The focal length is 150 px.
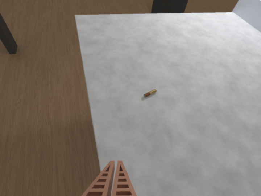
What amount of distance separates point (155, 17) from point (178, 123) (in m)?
0.605

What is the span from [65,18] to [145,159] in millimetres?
2410

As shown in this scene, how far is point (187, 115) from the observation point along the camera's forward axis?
44.1 cm

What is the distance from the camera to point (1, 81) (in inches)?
54.91

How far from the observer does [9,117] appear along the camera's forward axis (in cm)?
119.9

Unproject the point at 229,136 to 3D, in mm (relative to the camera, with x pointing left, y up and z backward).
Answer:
(-269, -104, -416)

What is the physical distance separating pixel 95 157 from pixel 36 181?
0.382 m

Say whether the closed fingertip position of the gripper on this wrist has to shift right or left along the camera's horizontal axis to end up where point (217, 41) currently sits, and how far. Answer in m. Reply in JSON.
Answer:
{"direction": "right", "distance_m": 0.417}

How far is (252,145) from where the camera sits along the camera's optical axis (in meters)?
0.408

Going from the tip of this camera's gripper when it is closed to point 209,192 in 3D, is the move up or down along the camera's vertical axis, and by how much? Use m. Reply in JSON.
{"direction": "down", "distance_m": 0.141}

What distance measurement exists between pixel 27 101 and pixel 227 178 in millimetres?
1462

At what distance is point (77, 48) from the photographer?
1.797 meters

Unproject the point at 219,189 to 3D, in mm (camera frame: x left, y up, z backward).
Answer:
(-193, -197, -334)

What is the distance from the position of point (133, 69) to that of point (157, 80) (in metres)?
0.092

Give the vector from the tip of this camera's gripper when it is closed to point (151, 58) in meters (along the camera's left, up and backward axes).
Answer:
(-0.090, 0.210, -0.441)

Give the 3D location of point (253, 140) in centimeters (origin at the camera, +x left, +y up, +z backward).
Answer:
(-33.5, -11.5, -41.7)

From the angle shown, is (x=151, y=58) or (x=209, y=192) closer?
(x=209, y=192)

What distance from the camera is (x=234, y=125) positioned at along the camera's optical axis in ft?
1.444

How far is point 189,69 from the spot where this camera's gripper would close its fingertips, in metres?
0.514

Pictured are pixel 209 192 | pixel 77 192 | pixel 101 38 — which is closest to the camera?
pixel 209 192

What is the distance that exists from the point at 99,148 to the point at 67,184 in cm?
82.6

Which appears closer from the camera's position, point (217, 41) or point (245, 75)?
point (245, 75)

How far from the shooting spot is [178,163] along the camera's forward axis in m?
0.356

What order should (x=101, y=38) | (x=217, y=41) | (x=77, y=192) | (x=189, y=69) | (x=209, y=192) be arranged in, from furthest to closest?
(x=77, y=192), (x=217, y=41), (x=101, y=38), (x=189, y=69), (x=209, y=192)

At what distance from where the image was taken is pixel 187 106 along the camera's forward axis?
18.17 inches

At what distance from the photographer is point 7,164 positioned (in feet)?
3.299

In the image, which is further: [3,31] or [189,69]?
[3,31]
